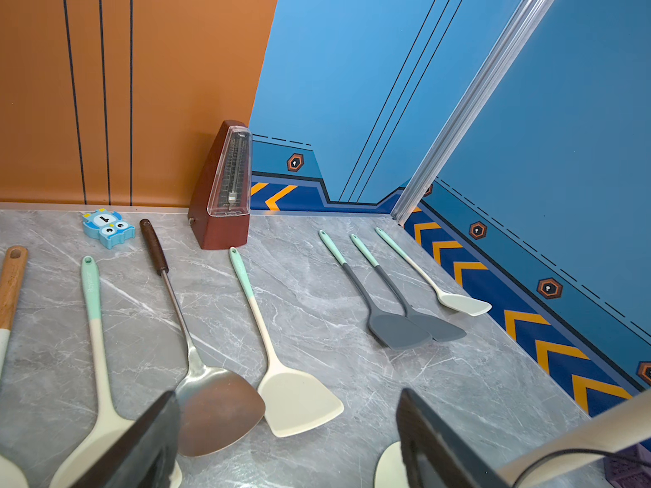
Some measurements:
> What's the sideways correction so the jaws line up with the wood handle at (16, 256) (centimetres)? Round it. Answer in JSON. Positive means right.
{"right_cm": -36}
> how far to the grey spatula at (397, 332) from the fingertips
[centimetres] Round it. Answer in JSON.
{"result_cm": 44}
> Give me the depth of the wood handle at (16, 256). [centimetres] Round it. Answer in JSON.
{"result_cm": 36}
